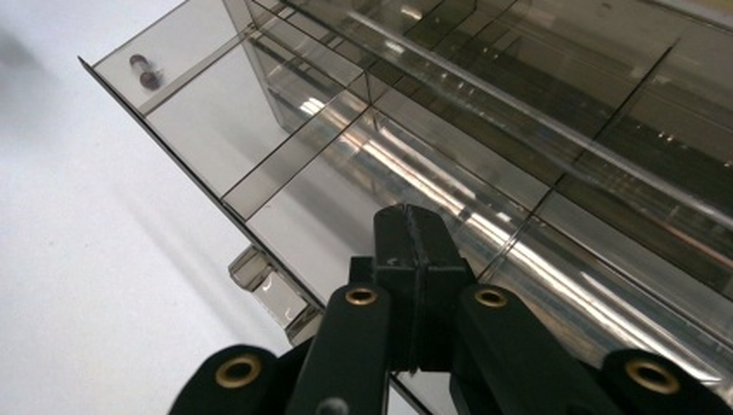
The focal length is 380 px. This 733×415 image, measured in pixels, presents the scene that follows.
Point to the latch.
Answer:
(270, 287)

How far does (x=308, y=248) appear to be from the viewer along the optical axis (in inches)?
7.78

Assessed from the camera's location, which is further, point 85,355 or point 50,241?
point 50,241

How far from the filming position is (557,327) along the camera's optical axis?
0.540 ft

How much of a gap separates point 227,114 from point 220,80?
0.105ft

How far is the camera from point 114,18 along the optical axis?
0.307 metres

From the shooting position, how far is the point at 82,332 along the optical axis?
0.628 feet

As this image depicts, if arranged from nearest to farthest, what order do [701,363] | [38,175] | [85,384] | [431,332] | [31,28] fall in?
[431,332] < [701,363] < [85,384] < [38,175] < [31,28]

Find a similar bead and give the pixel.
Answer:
[144, 71]

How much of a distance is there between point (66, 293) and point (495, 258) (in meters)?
0.228

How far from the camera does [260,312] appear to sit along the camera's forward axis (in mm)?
186

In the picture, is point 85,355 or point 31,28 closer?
point 85,355

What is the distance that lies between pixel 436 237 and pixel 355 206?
0.116 metres

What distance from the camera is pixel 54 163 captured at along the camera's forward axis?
0.244 meters

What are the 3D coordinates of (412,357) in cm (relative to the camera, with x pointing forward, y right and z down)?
(7.9, 1.0, 3.1)

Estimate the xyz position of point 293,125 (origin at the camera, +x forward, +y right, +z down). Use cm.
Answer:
(23.3, -4.5, -5.2)

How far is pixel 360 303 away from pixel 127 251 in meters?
0.193

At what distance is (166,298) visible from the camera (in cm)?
19.5

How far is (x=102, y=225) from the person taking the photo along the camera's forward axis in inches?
8.61
